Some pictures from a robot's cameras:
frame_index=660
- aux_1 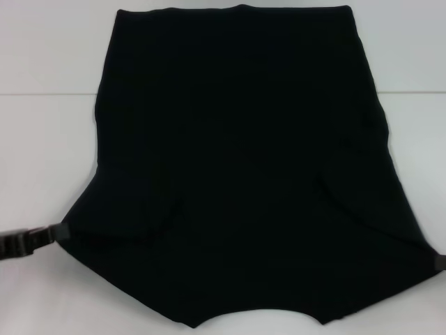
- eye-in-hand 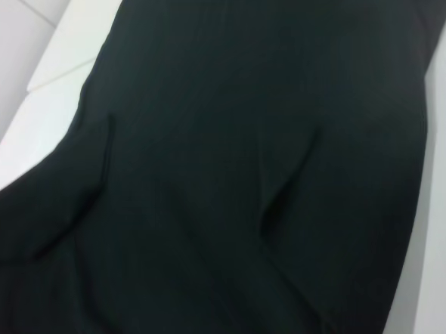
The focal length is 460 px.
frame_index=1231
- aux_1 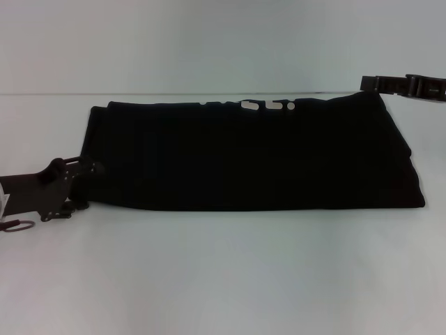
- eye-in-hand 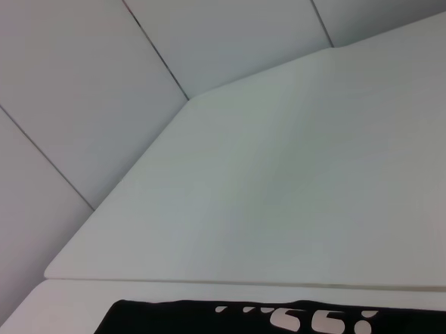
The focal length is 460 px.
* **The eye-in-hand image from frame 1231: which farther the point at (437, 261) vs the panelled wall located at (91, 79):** the panelled wall located at (91, 79)
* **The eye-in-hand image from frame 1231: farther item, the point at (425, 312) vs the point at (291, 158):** the point at (291, 158)
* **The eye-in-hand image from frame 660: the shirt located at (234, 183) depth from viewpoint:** 36 centimeters
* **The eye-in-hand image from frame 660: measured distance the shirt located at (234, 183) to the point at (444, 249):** 15 centimeters
